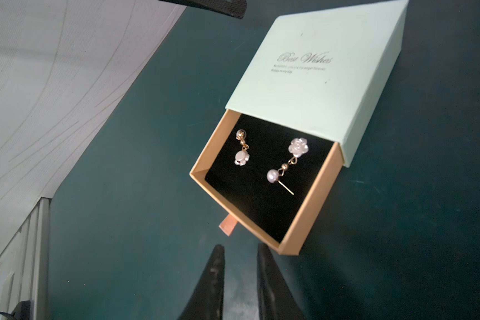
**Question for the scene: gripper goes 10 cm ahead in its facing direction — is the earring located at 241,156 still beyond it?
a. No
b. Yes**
a.

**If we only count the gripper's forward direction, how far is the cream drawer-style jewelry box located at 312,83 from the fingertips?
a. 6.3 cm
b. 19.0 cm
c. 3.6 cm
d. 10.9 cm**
a.

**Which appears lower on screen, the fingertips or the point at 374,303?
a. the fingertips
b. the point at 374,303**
b.

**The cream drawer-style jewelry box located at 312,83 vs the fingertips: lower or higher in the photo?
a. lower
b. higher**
b.

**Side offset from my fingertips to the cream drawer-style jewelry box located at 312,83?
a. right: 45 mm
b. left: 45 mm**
a.

